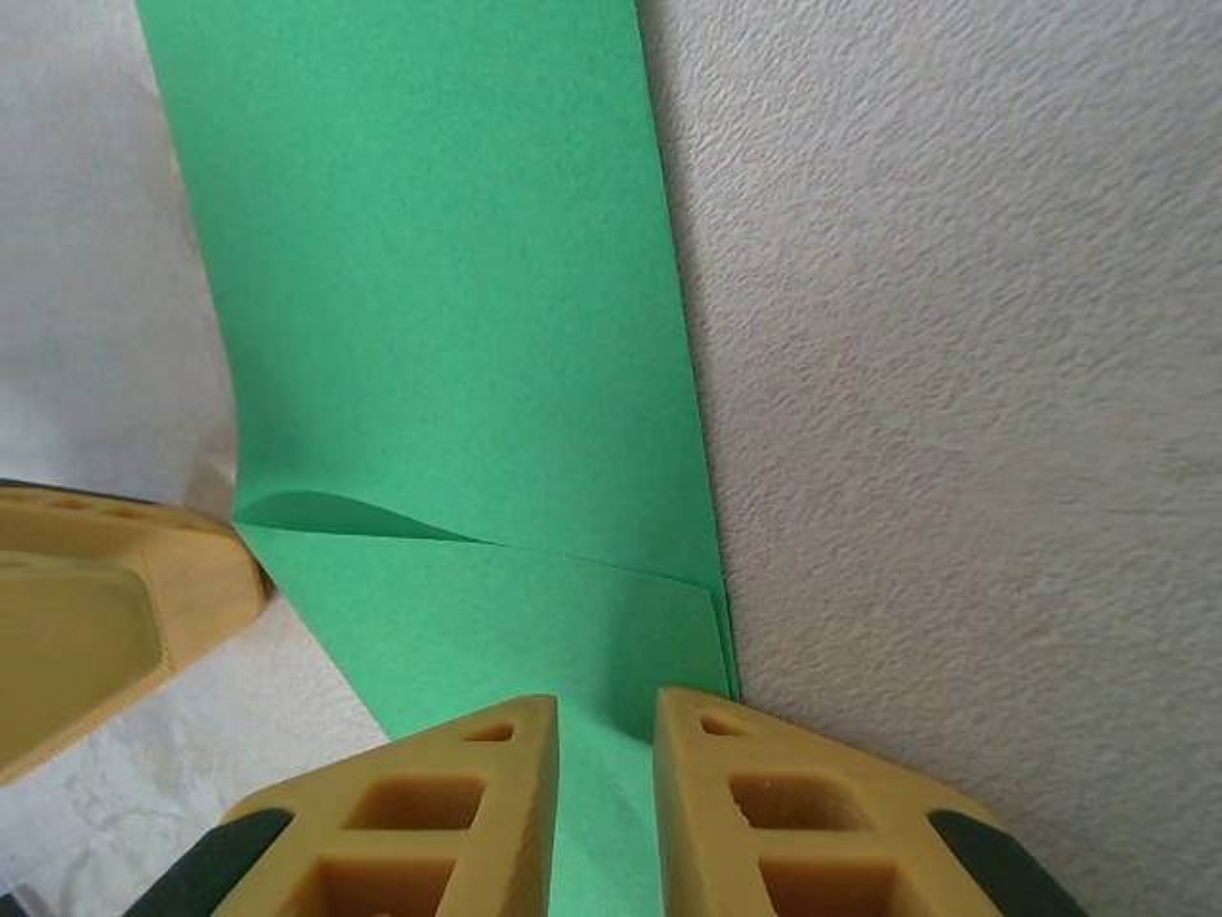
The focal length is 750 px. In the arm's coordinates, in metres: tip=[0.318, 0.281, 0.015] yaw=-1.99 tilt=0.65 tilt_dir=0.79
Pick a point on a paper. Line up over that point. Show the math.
Paper: at (426, 176)
Spot straight below the gripper: (627, 713)
Offset right in the picture ≈ -0.031 m
Offset up in the picture ≈ 0.067 m
Picture right, in the arm's axes = (cos(yaw), sin(yaw)) = (cos(-1.99), sin(-1.99)) = (-0.407, -0.913)
Picture up, in the arm's axes = (-sin(yaw), cos(yaw)) = (0.913, -0.407)
Move = offset right × picture right + offset up × picture up = -0.031 × (-0.407, -0.913) + 0.067 × (0.913, -0.407) = (0.074, 0.001) m
New position = tip + move = (0.318, 0.281) + (0.074, 0.001) = (0.392, 0.282) m
Distance to move = √(0.074² + 0.001²) = 0.074 m
Lined up before moving (within 0.02 m)? 0.074 ≥ 0.02, so no
